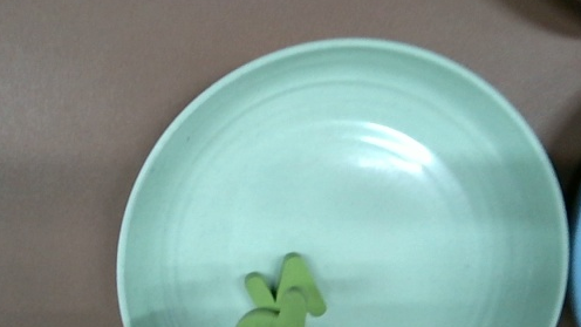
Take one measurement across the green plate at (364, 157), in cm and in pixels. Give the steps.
Real size ≈ 19.1 cm
Edge pixels: (131, 193), (565, 260)
Apparent size = √((565 − 131)² + (260 − 193)²) = 439 px
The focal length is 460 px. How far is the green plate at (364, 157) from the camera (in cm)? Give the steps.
Distance from the camera = focal length × real size ÷ apparent size = 460 × 19.1 ÷ 439 = 20.0 cm
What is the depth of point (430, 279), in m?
0.22
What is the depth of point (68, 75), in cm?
19.9
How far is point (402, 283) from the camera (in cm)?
22.2
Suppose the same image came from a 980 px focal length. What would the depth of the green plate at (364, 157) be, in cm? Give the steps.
Distance from the camera = focal length × real size ÷ apparent size = 980 × 19.1 ÷ 439 = 42.6 cm
